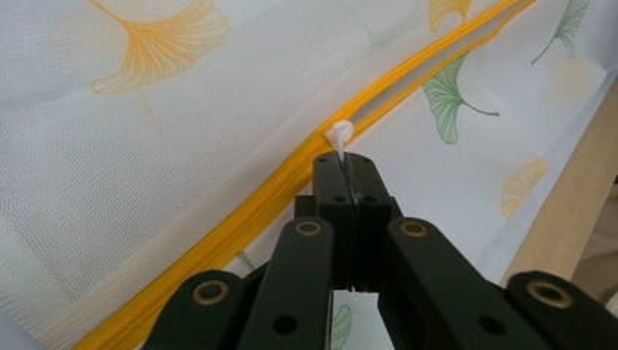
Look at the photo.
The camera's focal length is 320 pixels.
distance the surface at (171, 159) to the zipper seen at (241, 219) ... 3 centimeters.
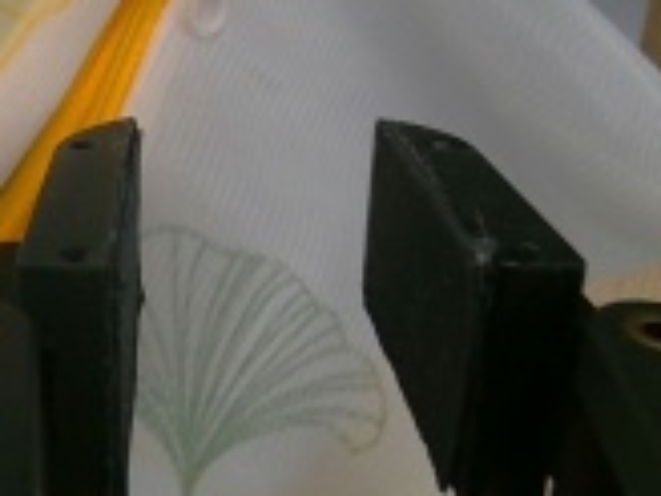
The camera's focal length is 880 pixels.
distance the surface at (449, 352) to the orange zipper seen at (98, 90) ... 8 centimeters.
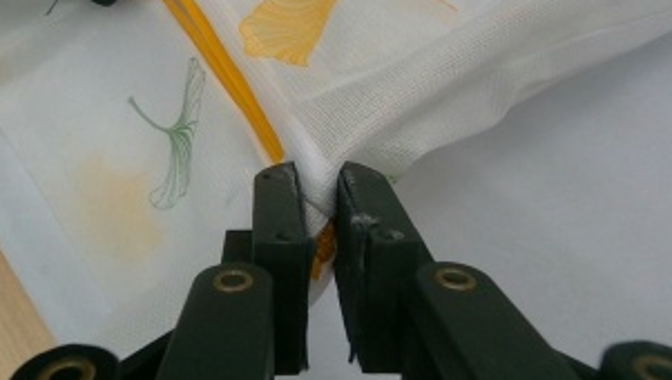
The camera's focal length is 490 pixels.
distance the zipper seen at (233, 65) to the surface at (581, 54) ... 12 centimeters.
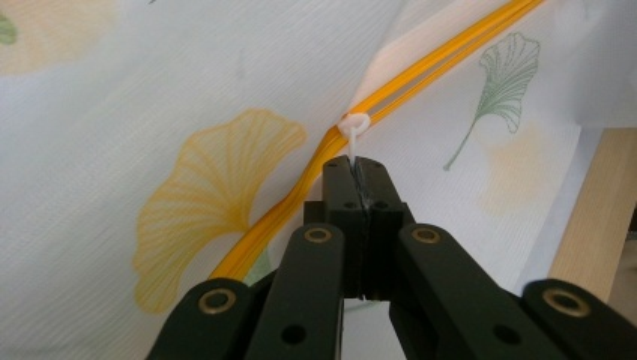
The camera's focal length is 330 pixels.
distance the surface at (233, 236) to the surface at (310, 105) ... 5 centimeters.
